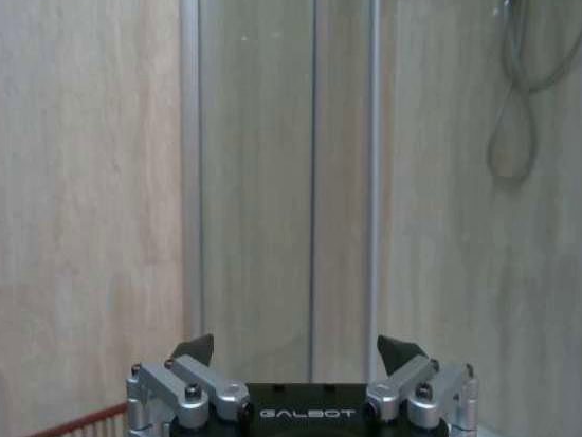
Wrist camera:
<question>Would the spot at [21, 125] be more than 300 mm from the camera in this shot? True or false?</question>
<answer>True.</answer>
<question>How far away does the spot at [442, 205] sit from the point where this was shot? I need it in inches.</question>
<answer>45.6</answer>
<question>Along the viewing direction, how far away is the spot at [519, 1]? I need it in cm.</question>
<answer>100.7</answer>
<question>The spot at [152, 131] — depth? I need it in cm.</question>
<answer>74.4</answer>
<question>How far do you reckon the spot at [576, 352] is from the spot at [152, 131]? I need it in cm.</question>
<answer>113.4</answer>
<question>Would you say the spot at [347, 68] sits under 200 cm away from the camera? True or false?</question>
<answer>True.</answer>
